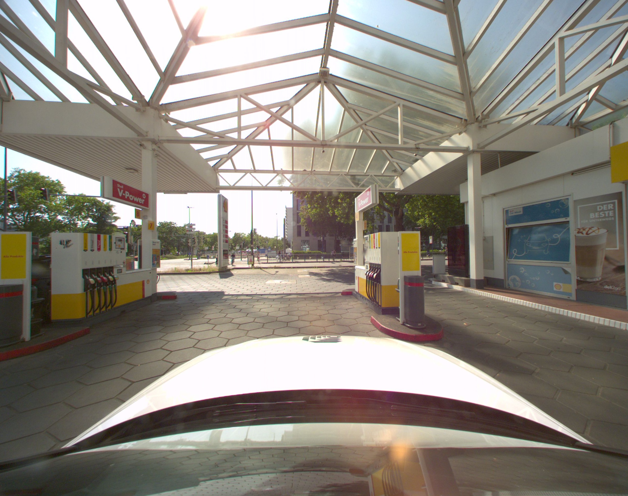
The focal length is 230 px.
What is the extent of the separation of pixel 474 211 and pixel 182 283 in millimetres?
12995

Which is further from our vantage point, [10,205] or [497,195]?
[10,205]

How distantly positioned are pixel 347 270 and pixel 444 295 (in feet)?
34.3

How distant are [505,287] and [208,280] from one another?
13.2m

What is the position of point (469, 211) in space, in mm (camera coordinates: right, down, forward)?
(5449, -1254, 8479)

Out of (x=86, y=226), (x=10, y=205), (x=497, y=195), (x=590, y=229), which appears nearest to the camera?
(x=590, y=229)

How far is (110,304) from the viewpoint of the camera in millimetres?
5438

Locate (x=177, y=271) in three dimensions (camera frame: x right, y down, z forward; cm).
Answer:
(-981, 170, 1643)

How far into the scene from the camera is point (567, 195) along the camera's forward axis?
633cm

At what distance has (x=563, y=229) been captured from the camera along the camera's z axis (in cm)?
654

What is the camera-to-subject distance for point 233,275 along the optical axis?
1475 cm

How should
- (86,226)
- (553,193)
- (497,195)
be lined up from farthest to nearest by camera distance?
(86,226)
(497,195)
(553,193)

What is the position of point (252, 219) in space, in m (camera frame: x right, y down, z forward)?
(-6.67, -2.67, 23.75)

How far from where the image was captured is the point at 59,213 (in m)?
47.9

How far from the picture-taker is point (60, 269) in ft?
15.2

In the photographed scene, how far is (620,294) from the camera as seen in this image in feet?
17.5

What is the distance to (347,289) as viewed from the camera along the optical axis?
842cm

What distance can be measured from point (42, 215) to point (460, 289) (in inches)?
2803

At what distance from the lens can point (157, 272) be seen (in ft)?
24.6

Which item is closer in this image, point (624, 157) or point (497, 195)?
point (624, 157)

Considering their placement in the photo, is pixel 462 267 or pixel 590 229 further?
pixel 462 267

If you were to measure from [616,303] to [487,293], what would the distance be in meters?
2.57

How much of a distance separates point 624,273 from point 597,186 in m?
2.08
